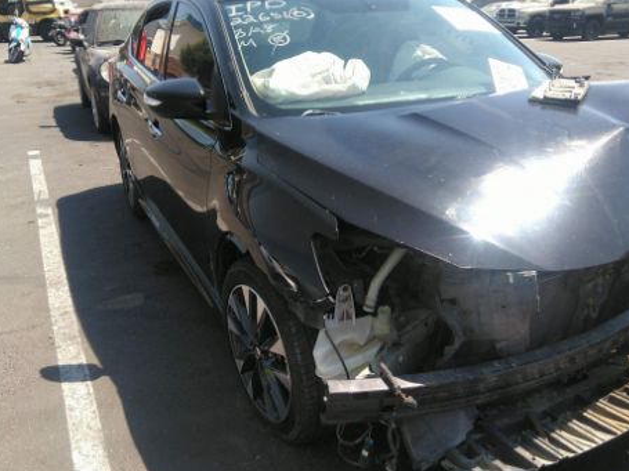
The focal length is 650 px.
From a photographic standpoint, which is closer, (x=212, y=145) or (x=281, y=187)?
(x=281, y=187)

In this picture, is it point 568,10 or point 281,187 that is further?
point 568,10

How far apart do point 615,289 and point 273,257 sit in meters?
1.37

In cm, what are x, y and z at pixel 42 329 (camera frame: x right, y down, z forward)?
(-169, 59, 408)

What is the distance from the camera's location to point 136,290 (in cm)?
457

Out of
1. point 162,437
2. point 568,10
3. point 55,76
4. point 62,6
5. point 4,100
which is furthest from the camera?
point 62,6

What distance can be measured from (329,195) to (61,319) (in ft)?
8.35

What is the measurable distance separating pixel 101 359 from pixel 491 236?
2.46 meters

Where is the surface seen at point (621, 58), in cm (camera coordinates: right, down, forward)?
(868, -500, 1809)

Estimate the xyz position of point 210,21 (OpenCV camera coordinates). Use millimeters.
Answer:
(-539, -1117, 3456)

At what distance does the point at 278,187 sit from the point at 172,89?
81cm

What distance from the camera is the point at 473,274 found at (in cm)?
225

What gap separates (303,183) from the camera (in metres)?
2.50

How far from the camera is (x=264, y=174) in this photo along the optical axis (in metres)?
2.65

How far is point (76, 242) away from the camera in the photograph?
5.51 m

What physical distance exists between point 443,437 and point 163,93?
6.32 feet

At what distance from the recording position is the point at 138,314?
13.8ft

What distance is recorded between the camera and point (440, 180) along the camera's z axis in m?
2.39

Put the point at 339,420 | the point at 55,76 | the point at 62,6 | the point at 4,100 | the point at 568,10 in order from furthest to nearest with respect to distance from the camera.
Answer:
the point at 62,6, the point at 568,10, the point at 55,76, the point at 4,100, the point at 339,420

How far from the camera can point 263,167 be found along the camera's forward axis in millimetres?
2680

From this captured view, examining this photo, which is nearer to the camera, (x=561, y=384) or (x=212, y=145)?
(x=561, y=384)

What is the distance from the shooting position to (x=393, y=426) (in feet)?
7.70

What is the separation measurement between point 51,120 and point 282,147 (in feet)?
30.7
